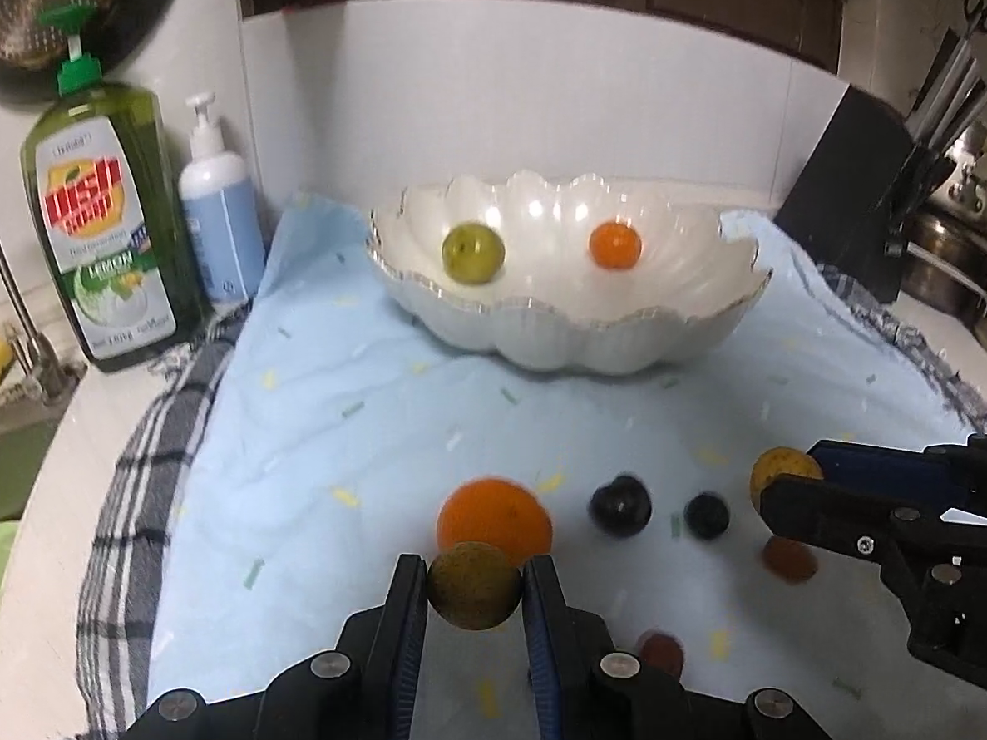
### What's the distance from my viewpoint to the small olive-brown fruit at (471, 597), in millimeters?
roughly 110 mm

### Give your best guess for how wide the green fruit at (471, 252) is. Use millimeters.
roughly 48 mm

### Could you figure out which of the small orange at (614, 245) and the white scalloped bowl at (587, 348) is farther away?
the small orange

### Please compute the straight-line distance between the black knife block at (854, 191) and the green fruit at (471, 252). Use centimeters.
roughly 41.5 cm

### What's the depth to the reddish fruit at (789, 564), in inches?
roughly 7.7 in

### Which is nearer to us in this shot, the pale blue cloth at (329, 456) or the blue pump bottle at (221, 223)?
the pale blue cloth

